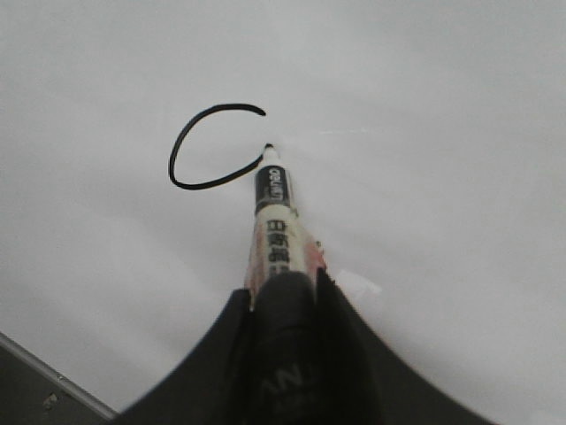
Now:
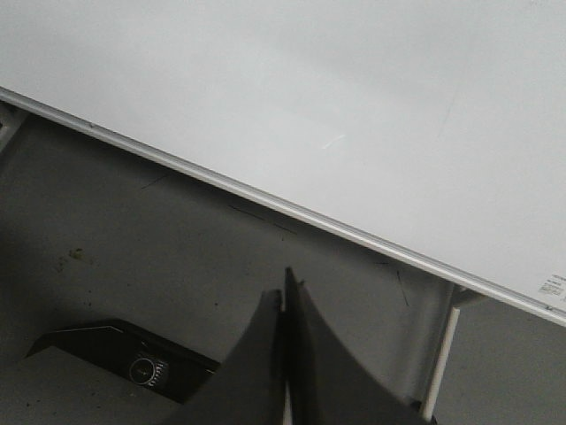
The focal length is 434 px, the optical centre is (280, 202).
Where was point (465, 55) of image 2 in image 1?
out of view
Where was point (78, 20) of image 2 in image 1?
[46, 280]
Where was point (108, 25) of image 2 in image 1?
[81, 295]
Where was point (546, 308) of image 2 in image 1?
out of view
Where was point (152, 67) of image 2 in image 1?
[132, 351]
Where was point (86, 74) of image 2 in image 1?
[53, 331]
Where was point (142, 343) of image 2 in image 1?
out of view
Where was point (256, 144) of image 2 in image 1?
out of view
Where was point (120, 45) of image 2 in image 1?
[95, 318]
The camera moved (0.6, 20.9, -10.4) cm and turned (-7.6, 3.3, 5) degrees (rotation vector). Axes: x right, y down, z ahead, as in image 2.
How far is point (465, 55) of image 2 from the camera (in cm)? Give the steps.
In image 1: out of view, so can't triangulate
Depth by eye: about 33.7 cm
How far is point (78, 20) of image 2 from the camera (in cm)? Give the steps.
In image 1: (46, 280)
Lens distortion: small
Without the rotation = (46, 280) rotated by (7.6, -3.3, -5) degrees = (23, 245)
Shift in y = 245 - 20 = 225 px
Pixels from centre = 245 - 202 = 43 px
Depth = (focal length * move down - pixels from centre * move ahead) / shift = (434 * 20.9 - 43 * (-10.4)) / 225 = (9070.6 - (-447.2)) / 225 = 9517.8 / 225 = 42.3 cm
